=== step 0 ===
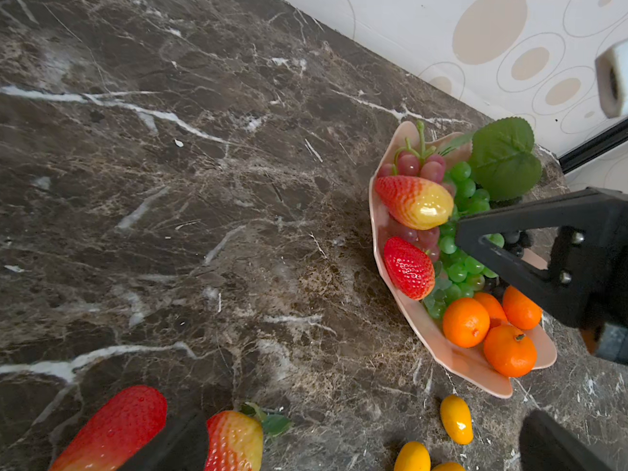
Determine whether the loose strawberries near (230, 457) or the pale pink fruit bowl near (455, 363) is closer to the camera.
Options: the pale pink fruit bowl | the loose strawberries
the loose strawberries

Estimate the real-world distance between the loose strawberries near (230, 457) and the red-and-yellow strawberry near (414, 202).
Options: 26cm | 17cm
17cm

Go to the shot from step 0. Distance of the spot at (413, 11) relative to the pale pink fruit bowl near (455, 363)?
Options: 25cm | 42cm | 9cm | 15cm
42cm

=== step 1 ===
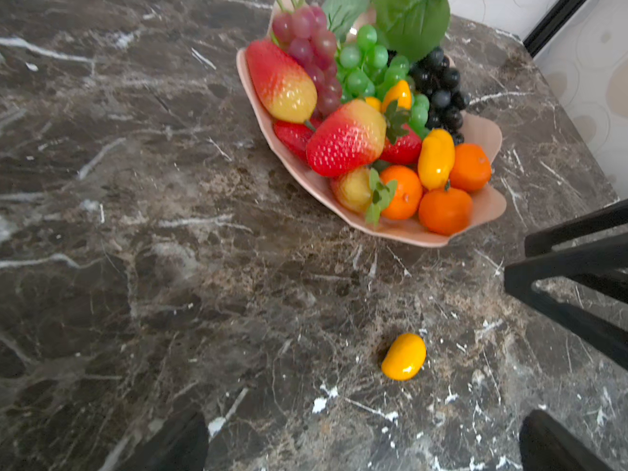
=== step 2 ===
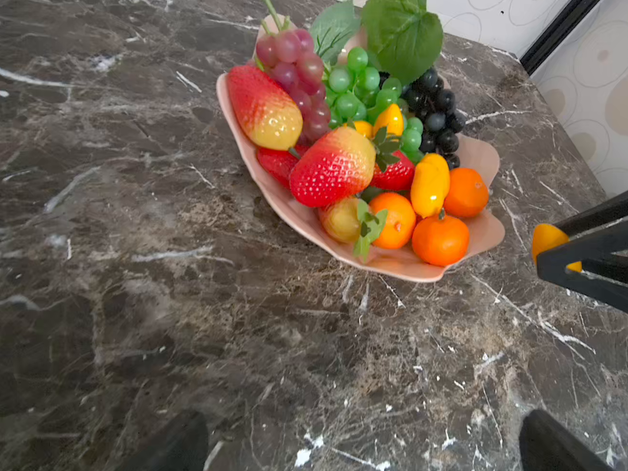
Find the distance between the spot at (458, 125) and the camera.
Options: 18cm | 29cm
29cm

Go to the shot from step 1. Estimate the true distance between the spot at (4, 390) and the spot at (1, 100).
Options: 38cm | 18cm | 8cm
18cm

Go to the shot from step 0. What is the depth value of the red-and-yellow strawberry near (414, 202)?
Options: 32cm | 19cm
19cm

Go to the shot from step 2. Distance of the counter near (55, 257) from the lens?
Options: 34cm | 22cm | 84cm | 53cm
22cm

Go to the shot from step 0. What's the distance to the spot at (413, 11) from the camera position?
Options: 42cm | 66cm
42cm

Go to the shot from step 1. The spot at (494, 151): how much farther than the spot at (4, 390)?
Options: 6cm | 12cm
12cm

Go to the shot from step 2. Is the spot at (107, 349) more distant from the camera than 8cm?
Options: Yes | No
Yes

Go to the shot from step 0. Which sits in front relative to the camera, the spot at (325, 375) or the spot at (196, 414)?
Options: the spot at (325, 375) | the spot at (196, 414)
the spot at (196, 414)

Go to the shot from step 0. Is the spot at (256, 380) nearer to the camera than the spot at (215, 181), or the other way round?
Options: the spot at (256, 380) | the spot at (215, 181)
the spot at (256, 380)

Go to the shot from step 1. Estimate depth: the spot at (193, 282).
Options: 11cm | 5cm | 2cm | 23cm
23cm

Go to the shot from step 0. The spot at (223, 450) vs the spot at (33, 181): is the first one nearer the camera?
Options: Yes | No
Yes

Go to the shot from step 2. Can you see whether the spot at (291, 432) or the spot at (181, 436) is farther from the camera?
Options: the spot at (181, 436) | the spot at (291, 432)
the spot at (291, 432)

